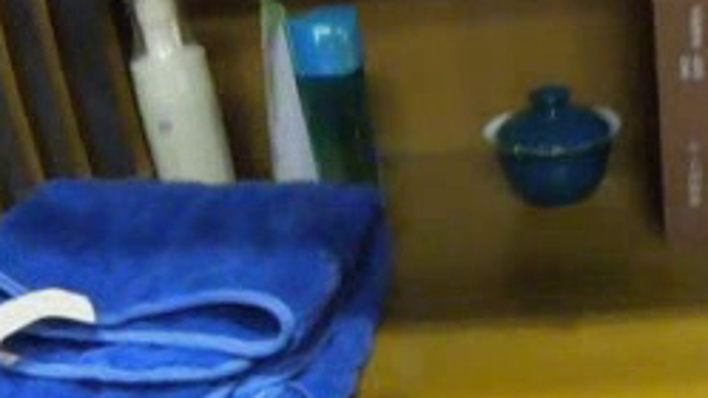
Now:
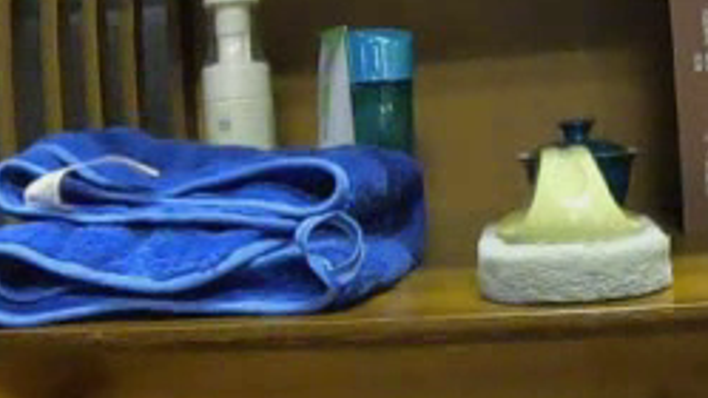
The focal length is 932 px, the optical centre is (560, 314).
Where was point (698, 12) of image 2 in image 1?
[686, 10]
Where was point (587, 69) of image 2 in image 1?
[563, 7]
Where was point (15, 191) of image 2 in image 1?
out of view
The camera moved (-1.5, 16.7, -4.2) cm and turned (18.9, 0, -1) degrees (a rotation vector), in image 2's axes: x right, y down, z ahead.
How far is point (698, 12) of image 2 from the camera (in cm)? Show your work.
In image 1: (686, 10)
Lens distortion: too large to triangulate
Estimated depth ≈ 47.0 cm
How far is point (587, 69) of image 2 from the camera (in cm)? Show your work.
In image 1: (563, 7)
Lens distortion: too large to triangulate
Estimated depth ≈ 62.8 cm
